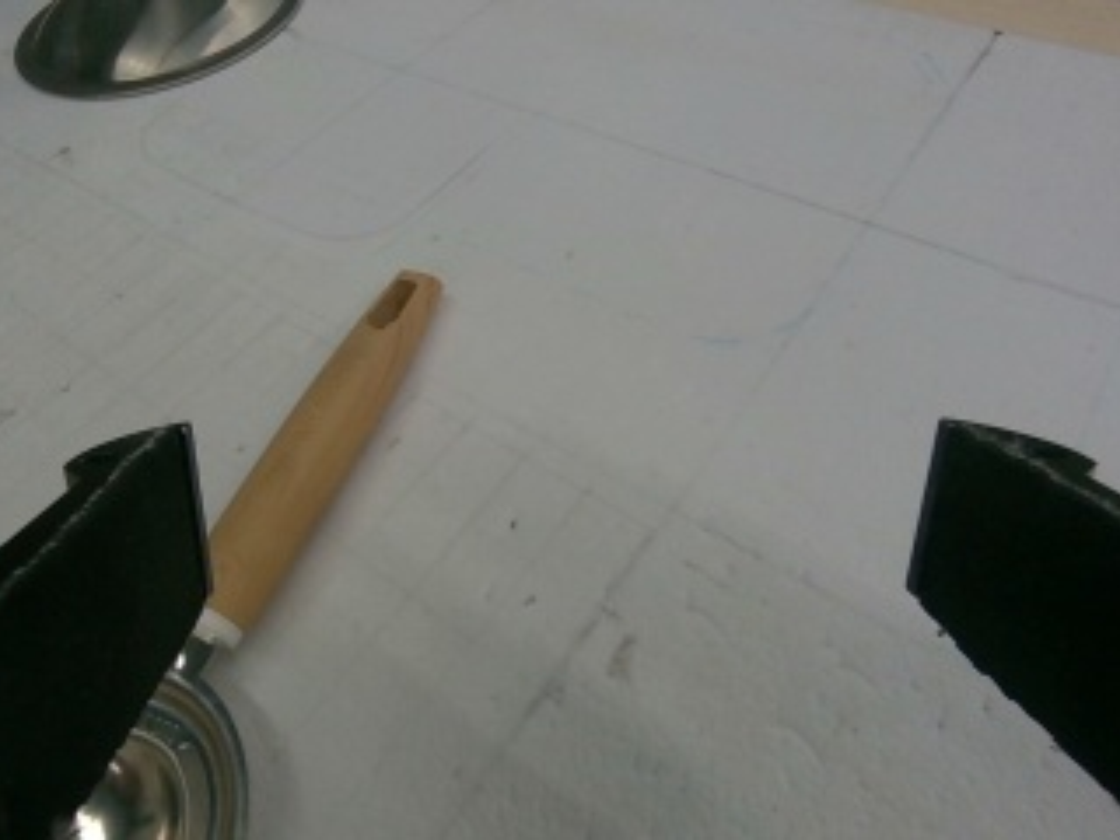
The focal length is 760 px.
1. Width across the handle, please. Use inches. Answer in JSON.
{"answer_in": 0.8}
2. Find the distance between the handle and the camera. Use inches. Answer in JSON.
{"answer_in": 7.6}
